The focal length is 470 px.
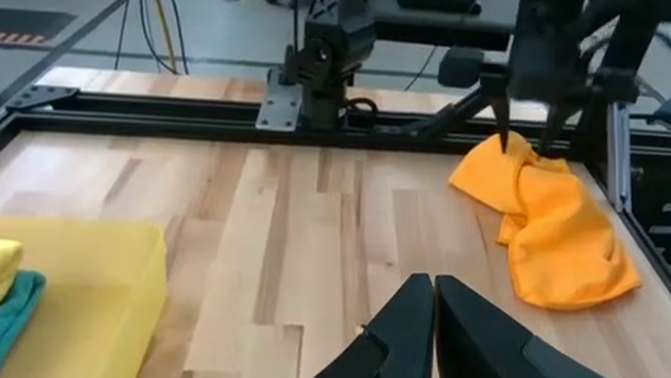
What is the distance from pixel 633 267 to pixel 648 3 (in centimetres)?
24.5

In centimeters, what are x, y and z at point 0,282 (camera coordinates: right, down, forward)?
(-24.8, 7.1, 37.8)

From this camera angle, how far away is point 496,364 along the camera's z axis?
0.06 meters

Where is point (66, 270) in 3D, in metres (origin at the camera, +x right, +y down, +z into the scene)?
(-0.228, 0.071, 0.427)

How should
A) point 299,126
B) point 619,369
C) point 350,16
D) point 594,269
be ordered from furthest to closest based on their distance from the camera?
point 299,126 → point 350,16 → point 594,269 → point 619,369

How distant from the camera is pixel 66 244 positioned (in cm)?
41.1

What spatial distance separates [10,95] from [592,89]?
105.57 inches

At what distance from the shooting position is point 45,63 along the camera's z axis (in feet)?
8.85

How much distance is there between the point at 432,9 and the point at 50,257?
74.4 centimetres

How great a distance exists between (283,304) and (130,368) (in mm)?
125

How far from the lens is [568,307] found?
16.27 inches

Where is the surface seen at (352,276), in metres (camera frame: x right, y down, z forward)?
(0.017, 0.083, 0.445)

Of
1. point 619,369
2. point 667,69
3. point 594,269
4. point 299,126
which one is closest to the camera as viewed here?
point 619,369

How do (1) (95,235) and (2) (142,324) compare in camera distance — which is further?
(1) (95,235)

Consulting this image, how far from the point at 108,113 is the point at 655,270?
68.5cm

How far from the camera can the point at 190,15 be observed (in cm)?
335.6

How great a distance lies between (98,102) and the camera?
65.9cm

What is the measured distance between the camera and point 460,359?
7.6cm

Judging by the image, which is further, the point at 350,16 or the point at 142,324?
the point at 350,16

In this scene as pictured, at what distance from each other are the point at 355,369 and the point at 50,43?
3.35 metres

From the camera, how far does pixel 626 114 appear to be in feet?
1.84

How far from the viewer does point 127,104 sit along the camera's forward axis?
2.167ft

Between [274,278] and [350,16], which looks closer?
[274,278]
